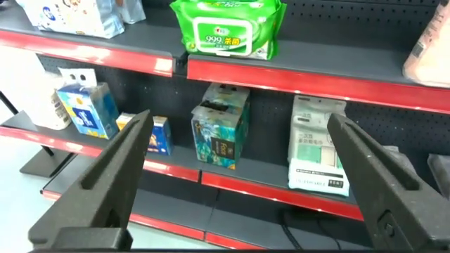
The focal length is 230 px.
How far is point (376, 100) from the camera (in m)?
0.422
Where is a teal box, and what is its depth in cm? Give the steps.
Pixel: (88, 101)
Edges: (80, 84), (103, 138)
Size in pixels = √((103 − 80)² + (138 − 84)²) = 59 px
Real size ≈ 19.2 cm
Distance = focal length × real size ÷ size in pixels = 230 × 19.2 ÷ 59 = 74.8 cm
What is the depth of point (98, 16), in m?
0.502
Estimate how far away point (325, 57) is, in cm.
47.2
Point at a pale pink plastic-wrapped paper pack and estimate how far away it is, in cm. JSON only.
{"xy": [427, 64], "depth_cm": 38.9}
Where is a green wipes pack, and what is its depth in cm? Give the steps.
Pixel: (230, 28)
Edges: (181, 29), (278, 29)
Size in pixels = 278 − 181 = 97 px
Real size ≈ 18.9 cm
Distance = focal length × real size ÷ size in pixels = 230 × 18.9 ÷ 97 = 44.8 cm
